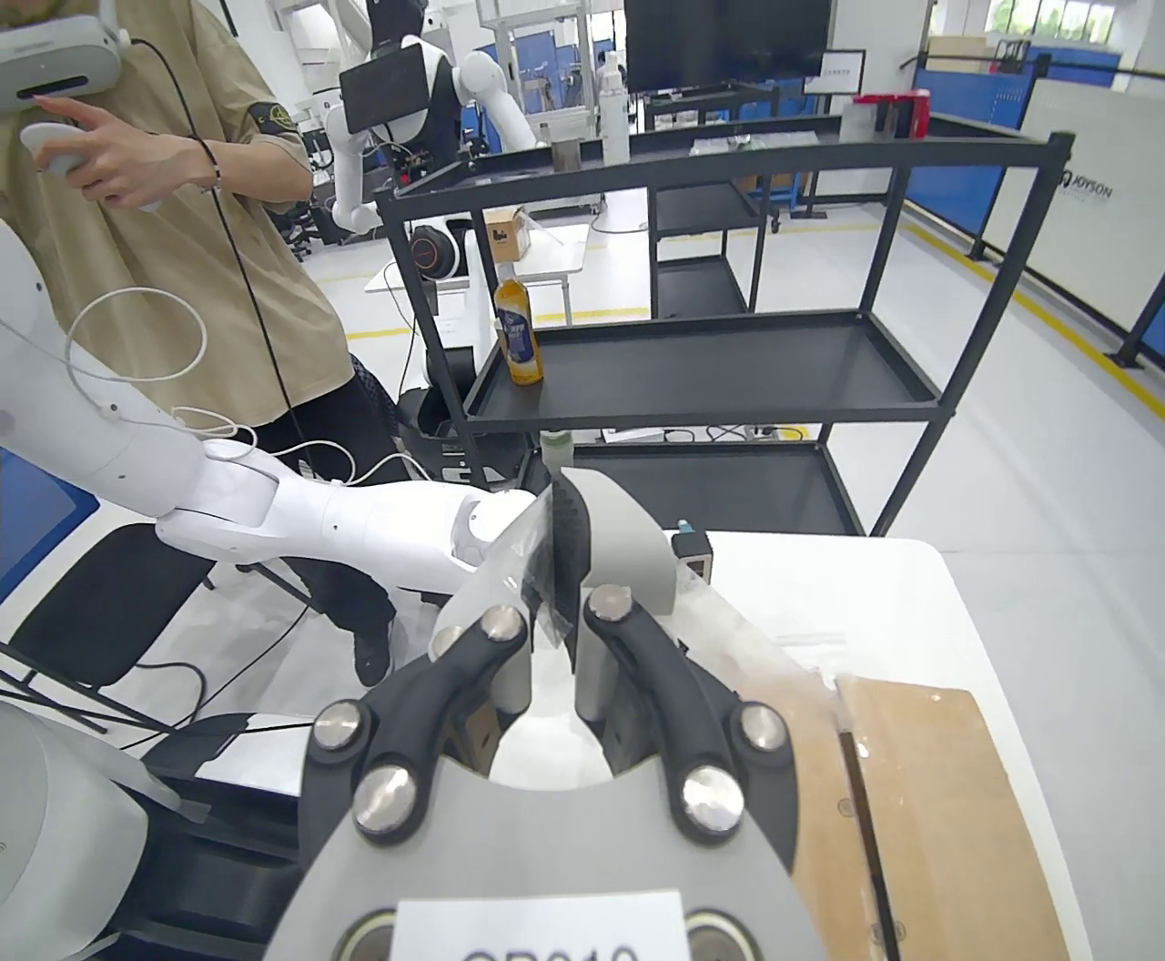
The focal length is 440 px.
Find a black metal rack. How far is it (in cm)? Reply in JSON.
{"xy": [826, 369], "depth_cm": 75.0}
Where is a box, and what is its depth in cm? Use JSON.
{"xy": [507, 228], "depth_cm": 164.7}
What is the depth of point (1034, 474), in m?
1.385
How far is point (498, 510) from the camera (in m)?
0.426
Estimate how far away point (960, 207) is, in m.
2.587
